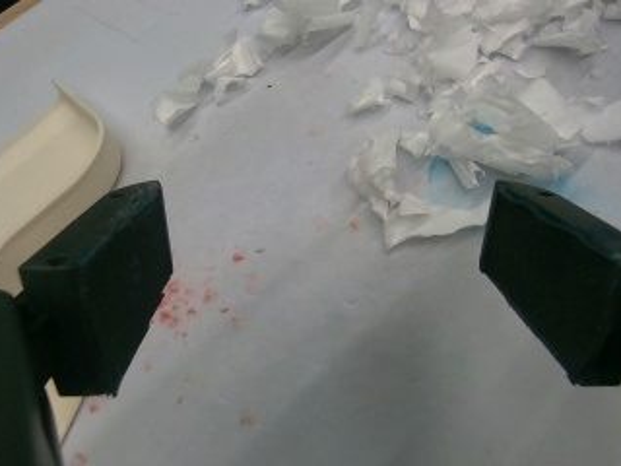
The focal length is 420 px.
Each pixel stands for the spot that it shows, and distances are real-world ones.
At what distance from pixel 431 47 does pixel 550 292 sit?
146 millimetres

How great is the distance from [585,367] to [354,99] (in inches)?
5.73

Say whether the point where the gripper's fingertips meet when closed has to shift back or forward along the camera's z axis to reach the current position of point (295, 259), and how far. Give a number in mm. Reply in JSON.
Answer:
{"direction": "forward", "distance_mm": 46}

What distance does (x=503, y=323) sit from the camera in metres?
0.124

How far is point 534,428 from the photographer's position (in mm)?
109

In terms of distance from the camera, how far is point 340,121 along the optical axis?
0.607ft

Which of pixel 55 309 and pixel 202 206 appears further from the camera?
pixel 202 206

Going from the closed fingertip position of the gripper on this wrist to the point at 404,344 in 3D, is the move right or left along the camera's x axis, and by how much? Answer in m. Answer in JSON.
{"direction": "right", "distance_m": 0.025}

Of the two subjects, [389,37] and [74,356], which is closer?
[74,356]

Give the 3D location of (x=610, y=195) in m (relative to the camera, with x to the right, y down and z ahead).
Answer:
(0.098, -0.012, 0.138)

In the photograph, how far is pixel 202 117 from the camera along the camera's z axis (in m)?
0.211

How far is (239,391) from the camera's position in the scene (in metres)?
0.133

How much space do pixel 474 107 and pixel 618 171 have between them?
53 millimetres

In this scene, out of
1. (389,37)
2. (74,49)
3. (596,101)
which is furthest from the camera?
(74,49)

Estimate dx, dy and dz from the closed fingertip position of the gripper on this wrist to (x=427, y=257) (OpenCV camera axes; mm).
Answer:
(36, 13, 34)

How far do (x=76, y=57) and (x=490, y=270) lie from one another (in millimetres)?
297

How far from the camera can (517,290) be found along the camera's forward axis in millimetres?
92

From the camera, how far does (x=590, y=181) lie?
142 millimetres

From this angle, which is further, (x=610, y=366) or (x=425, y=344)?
(x=425, y=344)

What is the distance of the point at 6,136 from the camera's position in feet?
0.812

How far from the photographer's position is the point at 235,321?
0.146 metres

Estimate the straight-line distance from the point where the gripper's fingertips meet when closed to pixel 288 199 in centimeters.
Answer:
6.4

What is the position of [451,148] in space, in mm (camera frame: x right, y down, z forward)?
(52, -31, 157)

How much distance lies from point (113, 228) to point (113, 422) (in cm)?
9.1

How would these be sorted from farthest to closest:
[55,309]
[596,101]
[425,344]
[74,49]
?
[74,49] → [596,101] → [425,344] → [55,309]

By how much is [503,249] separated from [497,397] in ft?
0.150

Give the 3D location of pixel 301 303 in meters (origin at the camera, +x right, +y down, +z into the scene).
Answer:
(-0.003, 0.024, 0.144)
